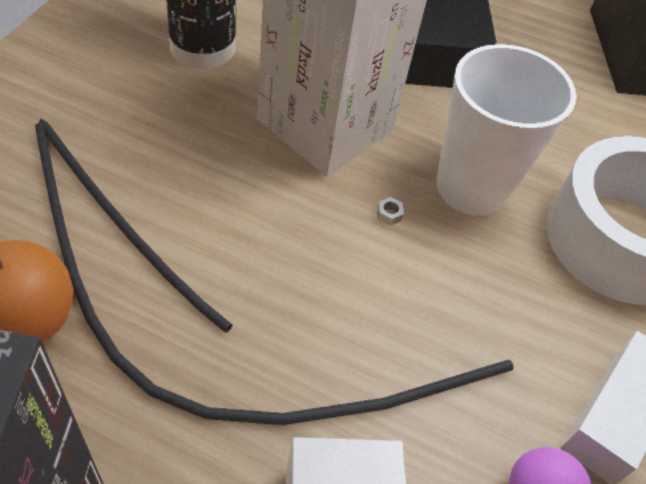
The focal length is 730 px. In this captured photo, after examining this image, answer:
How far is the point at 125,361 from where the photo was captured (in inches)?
16.11

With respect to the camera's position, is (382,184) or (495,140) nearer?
(495,140)

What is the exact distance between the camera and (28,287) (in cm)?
37.6

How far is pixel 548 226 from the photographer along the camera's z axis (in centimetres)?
50.3

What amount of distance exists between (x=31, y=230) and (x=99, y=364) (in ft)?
0.358

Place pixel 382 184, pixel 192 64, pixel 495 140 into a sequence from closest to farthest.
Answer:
pixel 495 140 < pixel 382 184 < pixel 192 64

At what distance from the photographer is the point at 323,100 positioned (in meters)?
0.464

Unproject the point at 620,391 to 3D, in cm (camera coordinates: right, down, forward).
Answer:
(16.1, 8.1, 40.8)

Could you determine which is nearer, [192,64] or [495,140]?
[495,140]

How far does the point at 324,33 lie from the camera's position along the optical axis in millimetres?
426

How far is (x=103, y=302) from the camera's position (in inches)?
17.16

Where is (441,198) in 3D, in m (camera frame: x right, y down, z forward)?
(0.083, -0.030, 0.512)

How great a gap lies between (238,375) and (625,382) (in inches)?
8.44

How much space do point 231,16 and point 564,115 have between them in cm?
25.6

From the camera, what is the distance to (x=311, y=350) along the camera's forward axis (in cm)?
43.3

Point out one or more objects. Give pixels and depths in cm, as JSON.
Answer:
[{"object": "cup", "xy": [493, 142], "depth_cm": 43.8}, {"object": "nut", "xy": [392, 206], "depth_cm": 49.8}]

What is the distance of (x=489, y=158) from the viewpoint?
451 mm

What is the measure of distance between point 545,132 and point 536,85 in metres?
0.055
